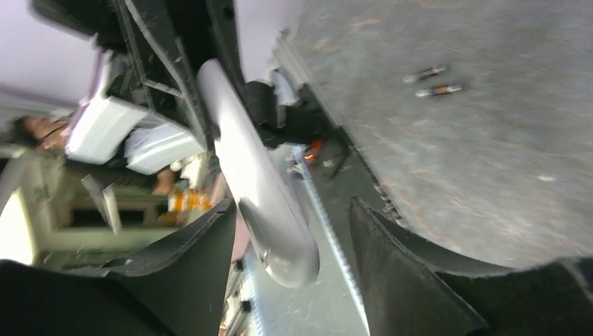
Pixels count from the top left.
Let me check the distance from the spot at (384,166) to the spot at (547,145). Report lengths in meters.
0.16 meters
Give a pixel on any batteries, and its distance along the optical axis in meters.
(440,91), 0.29 meters
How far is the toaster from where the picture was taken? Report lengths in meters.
not in the image
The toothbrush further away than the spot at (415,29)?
toothbrush not visible
